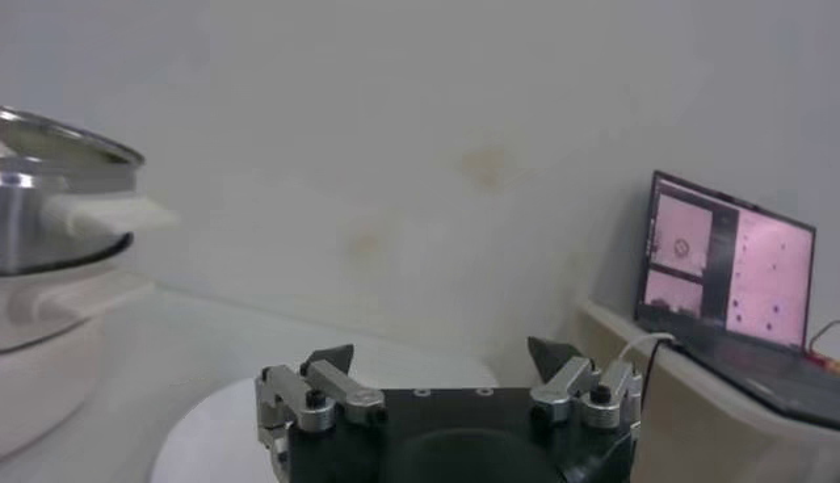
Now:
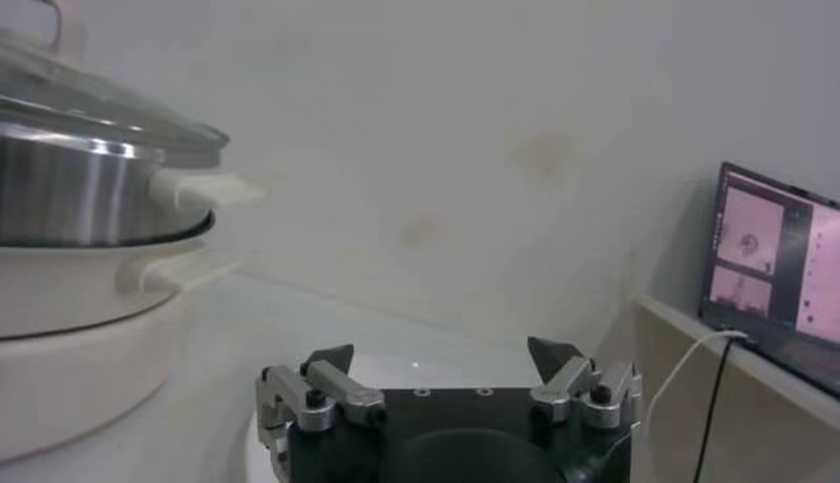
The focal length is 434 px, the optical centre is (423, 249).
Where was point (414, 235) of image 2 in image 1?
[358, 248]
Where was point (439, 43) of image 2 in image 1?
[376, 60]
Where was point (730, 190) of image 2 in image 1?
[661, 197]
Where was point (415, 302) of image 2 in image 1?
[361, 314]
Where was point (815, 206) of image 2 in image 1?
[741, 211]
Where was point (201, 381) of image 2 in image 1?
[122, 404]
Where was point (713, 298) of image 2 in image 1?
[648, 301]
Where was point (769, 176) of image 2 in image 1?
[699, 183]
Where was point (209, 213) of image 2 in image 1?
[126, 234]
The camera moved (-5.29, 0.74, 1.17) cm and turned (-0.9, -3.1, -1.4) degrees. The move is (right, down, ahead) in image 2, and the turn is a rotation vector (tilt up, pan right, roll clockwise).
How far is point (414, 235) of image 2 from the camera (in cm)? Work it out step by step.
Same point in image 1: (358, 248)
Lens distortion: small
Without the rotation = (358, 248) rotated by (0.9, 3.1, 1.4) degrees = (382, 240)
Parallax in x = 382 − 414 = -32 px
Pixels from centre = 382 − 423 = -41 px
Depth = (focal length × move right − pixels from centre × move ahead) ÷ parallax = (434 × (-5.29) − (-41) × 1.17) ÷ (-32) = (-2295.86 − (-47.97)) ÷ (-32) = -2247.89 ÷ (-32) = 70.2 cm
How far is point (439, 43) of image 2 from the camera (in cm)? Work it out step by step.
Same point in image 1: (376, 60)
Lens distortion: small
Without the rotation = (376, 60) rotated by (0.9, 3.1, 1.4) degrees = (404, 52)
Parallax in x = 404 − 439 = -35 px
Pixels from centre = 404 − 423 = -19 px
Depth = (focal length × move right − pixels from centre × move ahead) ÷ parallax = (434 × (-5.29) − (-19) × 1.17) ÷ (-35) = (-2295.86 − (-22.23)) ÷ (-35) = -2273.63 ÷ (-35) = 65.0 cm
